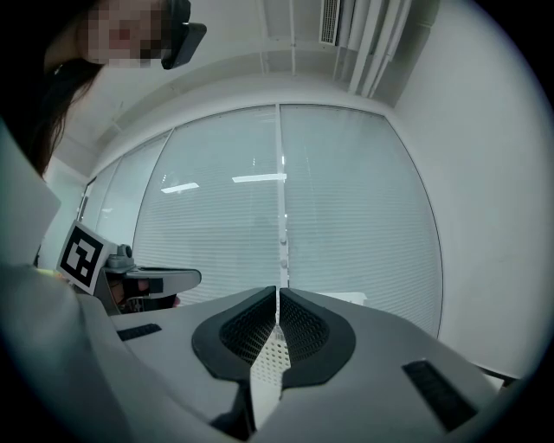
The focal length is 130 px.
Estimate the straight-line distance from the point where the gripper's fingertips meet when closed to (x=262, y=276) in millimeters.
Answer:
510

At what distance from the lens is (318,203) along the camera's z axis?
0.649m

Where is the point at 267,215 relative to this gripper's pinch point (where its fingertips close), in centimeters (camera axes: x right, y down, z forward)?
(-4.4, -8.3, 54.6)

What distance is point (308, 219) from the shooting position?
0.631m

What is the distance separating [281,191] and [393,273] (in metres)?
0.726

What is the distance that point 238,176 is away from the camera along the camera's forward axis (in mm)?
725

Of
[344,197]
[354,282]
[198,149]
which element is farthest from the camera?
[198,149]

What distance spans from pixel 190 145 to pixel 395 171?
1500mm

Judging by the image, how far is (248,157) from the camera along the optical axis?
0.763 metres

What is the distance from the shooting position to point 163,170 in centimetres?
78.6

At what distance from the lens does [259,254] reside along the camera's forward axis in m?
0.600

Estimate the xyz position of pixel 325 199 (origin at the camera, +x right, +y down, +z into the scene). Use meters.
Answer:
(0.244, -0.112, 0.652)

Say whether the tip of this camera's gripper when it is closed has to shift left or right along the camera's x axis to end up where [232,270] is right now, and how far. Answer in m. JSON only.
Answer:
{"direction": "left", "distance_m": 0.210}

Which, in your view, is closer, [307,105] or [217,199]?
[217,199]

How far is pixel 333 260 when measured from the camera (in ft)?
1.852

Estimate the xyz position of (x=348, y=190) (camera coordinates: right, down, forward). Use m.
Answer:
(0.384, -0.166, 0.655)

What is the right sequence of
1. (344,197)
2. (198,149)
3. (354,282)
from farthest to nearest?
(198,149)
(344,197)
(354,282)

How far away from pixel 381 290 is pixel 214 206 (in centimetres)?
97.1

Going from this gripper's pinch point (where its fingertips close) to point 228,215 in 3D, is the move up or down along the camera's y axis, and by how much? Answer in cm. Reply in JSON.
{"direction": "up", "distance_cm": 8.0}

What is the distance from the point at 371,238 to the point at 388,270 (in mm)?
188

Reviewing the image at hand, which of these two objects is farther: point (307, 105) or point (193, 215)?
point (307, 105)

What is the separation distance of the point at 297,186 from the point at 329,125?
616 millimetres

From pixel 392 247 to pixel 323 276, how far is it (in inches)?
16.11

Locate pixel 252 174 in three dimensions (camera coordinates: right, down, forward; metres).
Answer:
(-0.148, -0.270, 0.724)

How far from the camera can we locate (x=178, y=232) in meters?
0.645

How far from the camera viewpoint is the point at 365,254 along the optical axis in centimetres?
55.5

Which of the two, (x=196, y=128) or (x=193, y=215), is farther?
(x=196, y=128)
